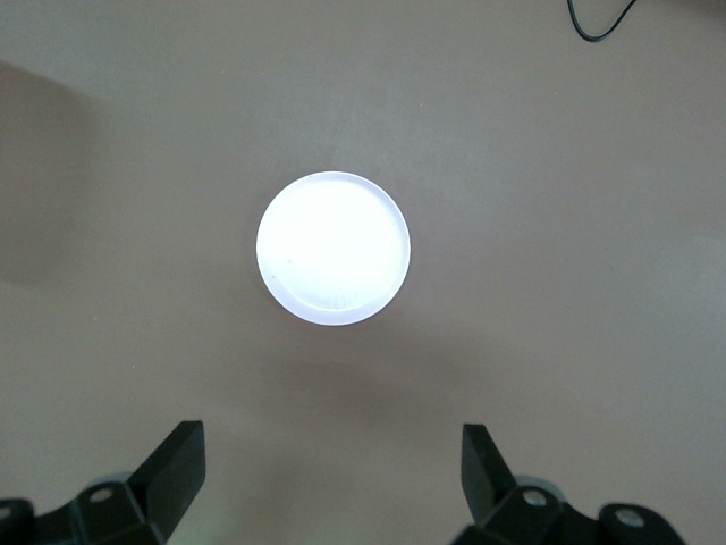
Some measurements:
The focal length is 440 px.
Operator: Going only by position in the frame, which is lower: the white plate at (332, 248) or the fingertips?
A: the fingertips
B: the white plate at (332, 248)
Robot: A
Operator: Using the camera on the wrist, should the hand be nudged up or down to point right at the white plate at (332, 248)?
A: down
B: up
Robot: B
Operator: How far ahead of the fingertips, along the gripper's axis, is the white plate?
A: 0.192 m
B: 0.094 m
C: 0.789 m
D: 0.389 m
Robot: D
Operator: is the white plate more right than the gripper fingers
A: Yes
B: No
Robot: B
